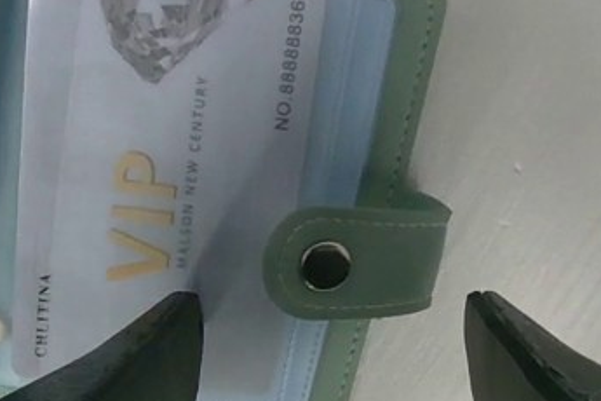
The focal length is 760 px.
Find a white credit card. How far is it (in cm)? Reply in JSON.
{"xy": [171, 47], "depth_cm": 15.1}
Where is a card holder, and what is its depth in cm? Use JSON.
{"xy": [63, 96], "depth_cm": 15.0}
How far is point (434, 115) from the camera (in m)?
0.162
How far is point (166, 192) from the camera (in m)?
0.153
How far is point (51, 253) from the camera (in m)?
0.155
